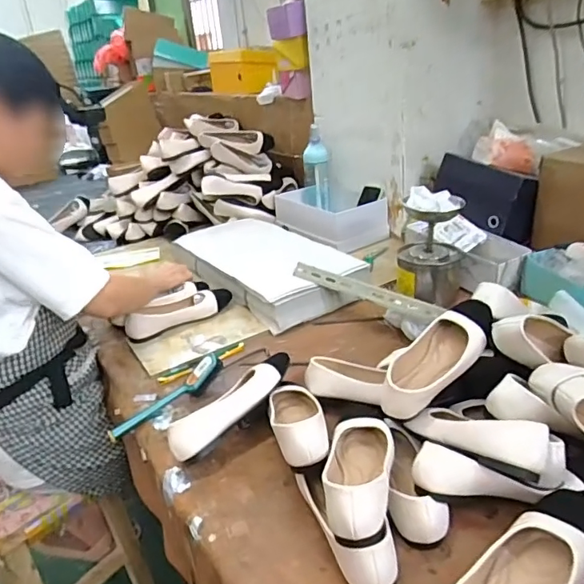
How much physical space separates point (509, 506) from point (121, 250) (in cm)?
137.6

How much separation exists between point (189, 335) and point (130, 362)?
12.7 cm

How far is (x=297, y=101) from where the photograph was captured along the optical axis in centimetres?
174.3

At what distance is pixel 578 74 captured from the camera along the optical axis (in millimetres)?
1253

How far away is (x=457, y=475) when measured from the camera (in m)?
0.595

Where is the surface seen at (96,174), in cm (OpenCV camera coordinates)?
(-104.3, -62.9, 264.6)

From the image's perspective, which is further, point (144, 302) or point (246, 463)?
point (144, 302)

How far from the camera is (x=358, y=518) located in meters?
0.510

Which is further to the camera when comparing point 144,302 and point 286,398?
point 144,302

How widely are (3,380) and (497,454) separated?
791mm

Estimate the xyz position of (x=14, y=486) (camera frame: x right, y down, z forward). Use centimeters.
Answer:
(-52.7, 37.0, 94.3)

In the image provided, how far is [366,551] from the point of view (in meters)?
0.521

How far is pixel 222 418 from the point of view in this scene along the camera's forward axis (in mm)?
742

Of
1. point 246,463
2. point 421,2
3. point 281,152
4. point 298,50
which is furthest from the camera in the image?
point 281,152

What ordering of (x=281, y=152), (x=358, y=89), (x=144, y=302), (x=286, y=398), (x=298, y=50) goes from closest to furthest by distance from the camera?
(x=286, y=398) → (x=144, y=302) → (x=358, y=89) → (x=298, y=50) → (x=281, y=152)

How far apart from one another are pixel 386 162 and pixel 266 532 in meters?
1.065

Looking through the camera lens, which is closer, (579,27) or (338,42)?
(579,27)

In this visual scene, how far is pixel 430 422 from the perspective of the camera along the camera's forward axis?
0.666 m

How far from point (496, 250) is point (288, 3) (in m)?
1.004

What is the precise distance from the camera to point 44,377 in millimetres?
894

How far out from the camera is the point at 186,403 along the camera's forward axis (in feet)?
2.800

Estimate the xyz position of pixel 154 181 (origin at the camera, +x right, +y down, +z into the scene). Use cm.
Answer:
(-45.6, -36.6, 163.8)

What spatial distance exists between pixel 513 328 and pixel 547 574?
1.034ft
